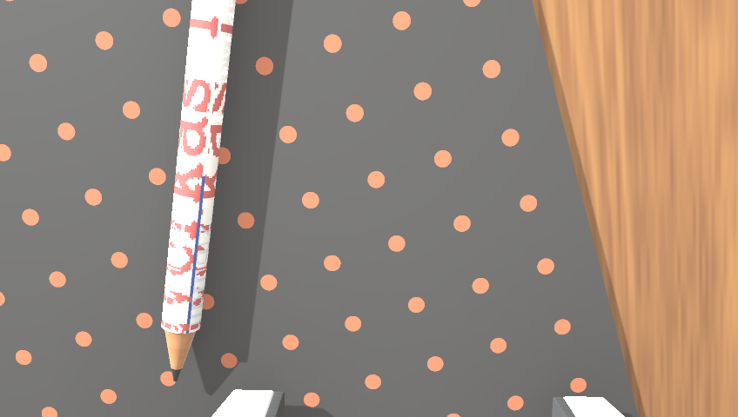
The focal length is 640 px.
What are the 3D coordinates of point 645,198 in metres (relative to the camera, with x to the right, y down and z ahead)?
(0.056, -0.002, 0.129)

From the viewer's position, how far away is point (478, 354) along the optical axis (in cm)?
13.4

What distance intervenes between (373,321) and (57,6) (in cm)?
8.7

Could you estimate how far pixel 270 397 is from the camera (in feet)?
0.42

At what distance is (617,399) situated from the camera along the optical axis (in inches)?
5.34

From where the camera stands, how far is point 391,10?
4.72 inches

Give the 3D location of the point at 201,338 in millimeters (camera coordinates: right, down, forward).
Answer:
(-35, 27, 134)

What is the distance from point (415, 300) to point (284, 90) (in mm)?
50

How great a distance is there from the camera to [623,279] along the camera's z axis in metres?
0.13

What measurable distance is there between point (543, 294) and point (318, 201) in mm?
50

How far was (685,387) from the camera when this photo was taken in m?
0.14

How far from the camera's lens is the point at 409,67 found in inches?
4.81

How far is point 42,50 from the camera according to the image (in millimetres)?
122

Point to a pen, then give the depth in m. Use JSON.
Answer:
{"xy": [196, 173], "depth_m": 0.119}

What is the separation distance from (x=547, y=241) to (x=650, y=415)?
1.85 inches
